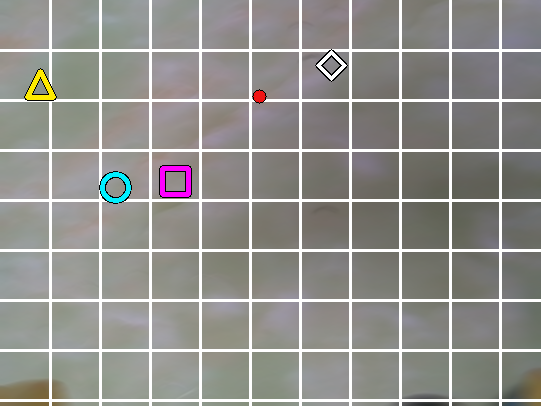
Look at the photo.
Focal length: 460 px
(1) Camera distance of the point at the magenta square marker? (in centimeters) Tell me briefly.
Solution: 23.3 centimeters or so.
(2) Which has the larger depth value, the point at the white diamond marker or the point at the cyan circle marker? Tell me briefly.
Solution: The more distant is the point at the cyan circle marker.
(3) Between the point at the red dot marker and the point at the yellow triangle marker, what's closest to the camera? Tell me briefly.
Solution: The point at the red dot marker.
